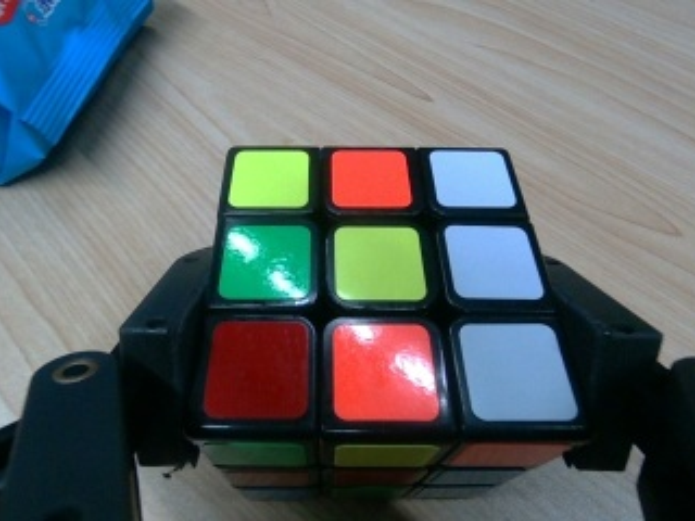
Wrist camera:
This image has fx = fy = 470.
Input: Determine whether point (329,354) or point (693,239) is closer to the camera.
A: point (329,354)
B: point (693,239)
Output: A
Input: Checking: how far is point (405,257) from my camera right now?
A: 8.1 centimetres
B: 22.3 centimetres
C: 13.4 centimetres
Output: A
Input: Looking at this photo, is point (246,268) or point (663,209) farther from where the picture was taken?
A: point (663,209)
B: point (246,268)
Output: A
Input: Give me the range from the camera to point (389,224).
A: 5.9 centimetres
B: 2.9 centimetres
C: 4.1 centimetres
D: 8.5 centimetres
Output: D
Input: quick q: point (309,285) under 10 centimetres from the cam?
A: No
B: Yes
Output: B
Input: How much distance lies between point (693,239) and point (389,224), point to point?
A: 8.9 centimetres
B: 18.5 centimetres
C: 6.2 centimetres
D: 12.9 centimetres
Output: D
